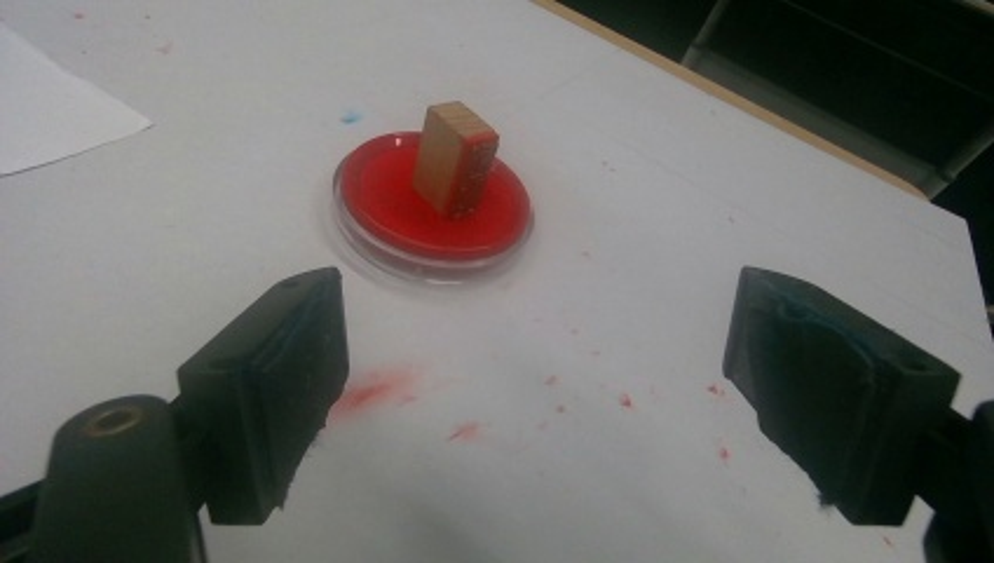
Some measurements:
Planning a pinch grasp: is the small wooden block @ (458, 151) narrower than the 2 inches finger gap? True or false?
True.
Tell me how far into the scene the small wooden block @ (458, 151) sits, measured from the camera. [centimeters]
Approximately 17.4 centimeters.
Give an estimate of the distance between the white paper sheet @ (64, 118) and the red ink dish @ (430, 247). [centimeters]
Approximately 15.3 centimeters.
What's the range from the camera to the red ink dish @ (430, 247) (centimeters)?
Approximately 17.9 centimeters.
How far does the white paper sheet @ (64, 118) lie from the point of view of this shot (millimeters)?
Approximately 195 millimeters.
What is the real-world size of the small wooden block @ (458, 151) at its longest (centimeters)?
Approximately 3.8 centimeters.
